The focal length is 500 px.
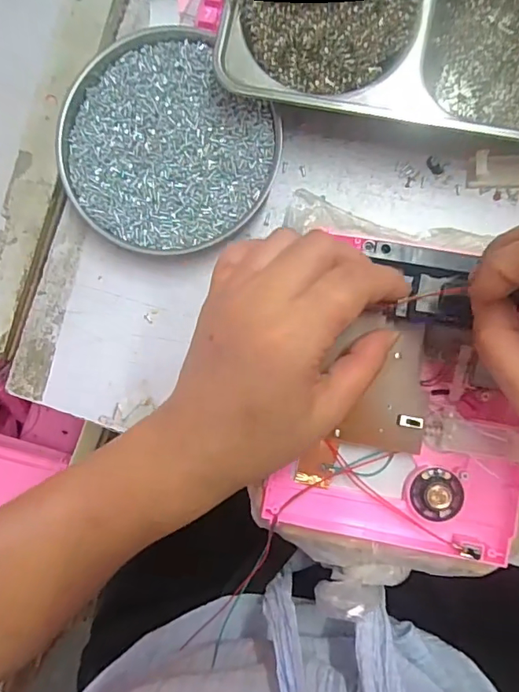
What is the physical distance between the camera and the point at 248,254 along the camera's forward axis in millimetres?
240

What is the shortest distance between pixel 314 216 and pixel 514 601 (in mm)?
619

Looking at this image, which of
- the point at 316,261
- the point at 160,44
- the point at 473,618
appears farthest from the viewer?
the point at 473,618

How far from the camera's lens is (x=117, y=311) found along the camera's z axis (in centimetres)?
32.9

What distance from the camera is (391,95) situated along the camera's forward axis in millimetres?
286

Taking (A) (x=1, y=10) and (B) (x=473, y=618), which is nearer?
(A) (x=1, y=10)

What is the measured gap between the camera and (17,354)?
33.4 cm

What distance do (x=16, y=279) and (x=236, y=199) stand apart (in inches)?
5.93

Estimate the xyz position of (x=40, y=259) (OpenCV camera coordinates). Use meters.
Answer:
(-0.143, -0.057, 0.330)

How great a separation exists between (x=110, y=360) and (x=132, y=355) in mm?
15

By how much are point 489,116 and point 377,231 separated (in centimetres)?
10.8

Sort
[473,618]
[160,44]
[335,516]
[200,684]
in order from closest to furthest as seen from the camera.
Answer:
[200,684] < [335,516] < [160,44] < [473,618]

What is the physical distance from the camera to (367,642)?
0.267m

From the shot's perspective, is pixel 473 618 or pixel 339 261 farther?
pixel 473 618

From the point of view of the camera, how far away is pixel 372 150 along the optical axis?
32.1 centimetres

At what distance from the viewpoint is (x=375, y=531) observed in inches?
11.09

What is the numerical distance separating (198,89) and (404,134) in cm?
13.2

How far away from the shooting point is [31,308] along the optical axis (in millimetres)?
333

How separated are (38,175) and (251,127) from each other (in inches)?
5.52

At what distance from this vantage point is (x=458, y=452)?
28.2 centimetres

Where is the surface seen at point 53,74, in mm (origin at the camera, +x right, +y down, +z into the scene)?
(-133, -176, 326)

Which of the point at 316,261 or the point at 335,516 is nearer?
the point at 316,261

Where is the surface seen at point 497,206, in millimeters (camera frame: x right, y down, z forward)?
(148, -87, 314)
